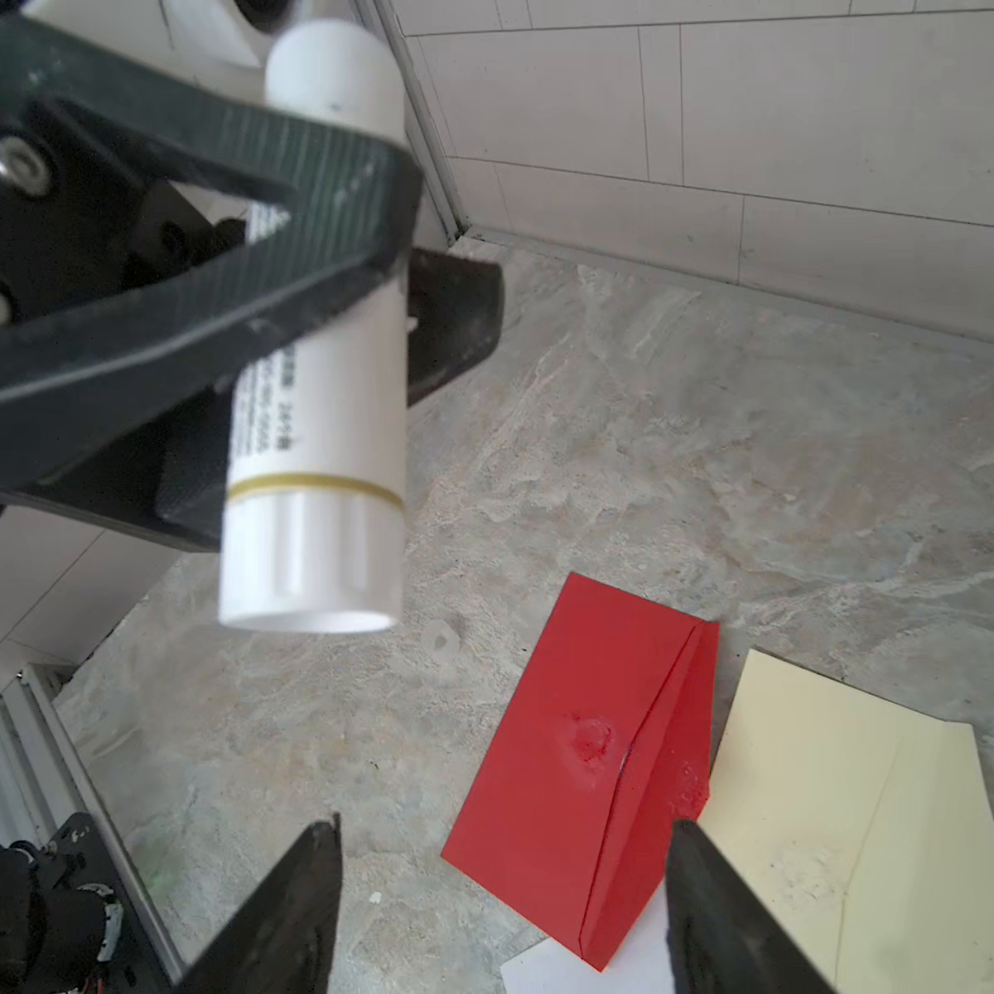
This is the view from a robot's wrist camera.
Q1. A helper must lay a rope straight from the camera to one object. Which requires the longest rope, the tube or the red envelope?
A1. the red envelope

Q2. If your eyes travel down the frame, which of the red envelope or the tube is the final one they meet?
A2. the red envelope

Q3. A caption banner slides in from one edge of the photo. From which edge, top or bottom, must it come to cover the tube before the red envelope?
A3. top

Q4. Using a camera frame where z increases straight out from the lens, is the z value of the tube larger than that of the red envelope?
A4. no

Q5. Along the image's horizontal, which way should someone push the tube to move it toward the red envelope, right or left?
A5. right

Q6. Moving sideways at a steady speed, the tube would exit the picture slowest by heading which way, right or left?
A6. right

